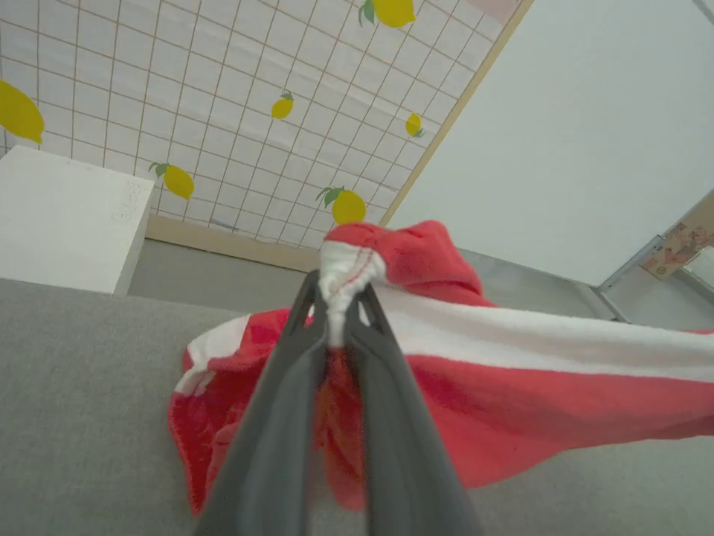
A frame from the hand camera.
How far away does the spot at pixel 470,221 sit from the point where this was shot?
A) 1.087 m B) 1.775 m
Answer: A) 1.087 m
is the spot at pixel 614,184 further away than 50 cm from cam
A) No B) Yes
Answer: B) Yes
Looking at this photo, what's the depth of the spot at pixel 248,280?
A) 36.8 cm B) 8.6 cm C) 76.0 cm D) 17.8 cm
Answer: C) 76.0 cm
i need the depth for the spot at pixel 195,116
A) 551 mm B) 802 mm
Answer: A) 551 mm
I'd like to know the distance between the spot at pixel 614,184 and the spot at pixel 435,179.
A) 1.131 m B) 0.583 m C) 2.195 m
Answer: B) 0.583 m
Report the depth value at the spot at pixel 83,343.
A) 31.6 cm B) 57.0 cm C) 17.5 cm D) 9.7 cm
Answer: C) 17.5 cm
